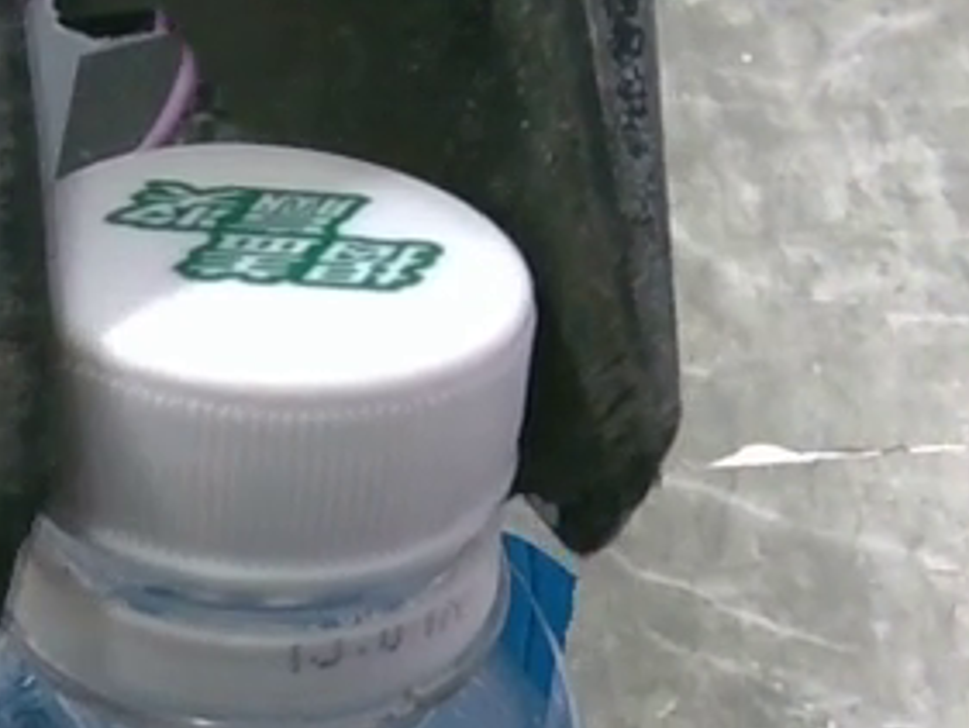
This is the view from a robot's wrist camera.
(1) Is the cap at (294, 326) broader than 10 millimetres? True or false?
Solution: true
(2) To be horizontally centred in the wrist-camera photo, does the cap at (294, 326) need to move right or left?
Solution: right
